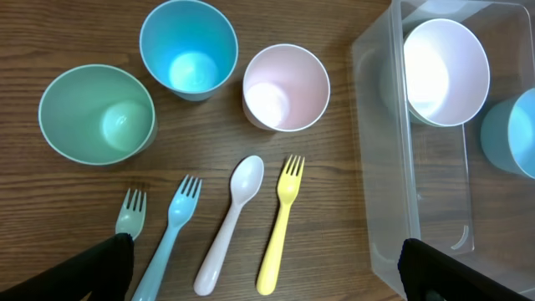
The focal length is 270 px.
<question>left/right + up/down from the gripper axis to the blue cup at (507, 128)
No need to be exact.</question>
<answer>It's 27 centimeters right and 4 centimeters down in the gripper's frame.</answer>
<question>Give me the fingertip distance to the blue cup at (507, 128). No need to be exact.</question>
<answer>Looks like 35 centimeters.</answer>
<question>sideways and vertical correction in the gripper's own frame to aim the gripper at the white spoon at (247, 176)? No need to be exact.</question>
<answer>It's 2 centimeters left and 8 centimeters down.</answer>
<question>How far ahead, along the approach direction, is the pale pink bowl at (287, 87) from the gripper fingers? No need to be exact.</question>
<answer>Around 23 centimeters forward.</answer>
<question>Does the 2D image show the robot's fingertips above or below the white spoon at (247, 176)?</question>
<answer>The robot's fingertips appear below the white spoon at (247, 176) in the 2D image.</answer>
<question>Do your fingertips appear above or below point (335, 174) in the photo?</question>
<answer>The fingertips appear below point (335, 174) in the photo.</answer>
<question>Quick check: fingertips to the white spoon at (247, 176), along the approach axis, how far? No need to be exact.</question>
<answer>The white spoon at (247, 176): 18 centimeters.</answer>
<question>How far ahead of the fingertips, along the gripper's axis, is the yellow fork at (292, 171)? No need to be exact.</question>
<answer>The yellow fork at (292, 171) is 21 centimeters ahead.</answer>
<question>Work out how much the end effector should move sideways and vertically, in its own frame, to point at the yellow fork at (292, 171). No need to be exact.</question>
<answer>It's 3 centimeters right and 9 centimeters down.</answer>
